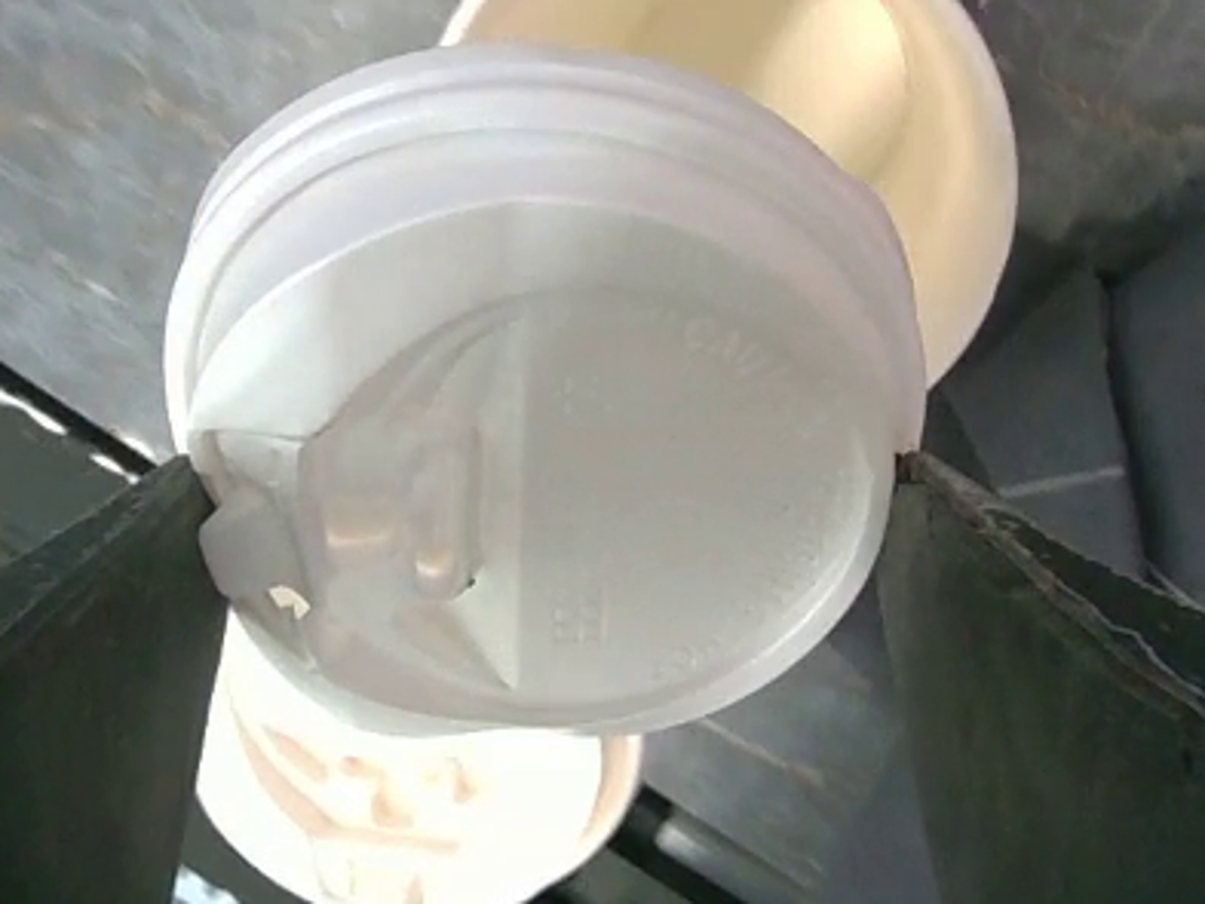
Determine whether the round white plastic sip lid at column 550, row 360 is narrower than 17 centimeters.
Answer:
Yep.
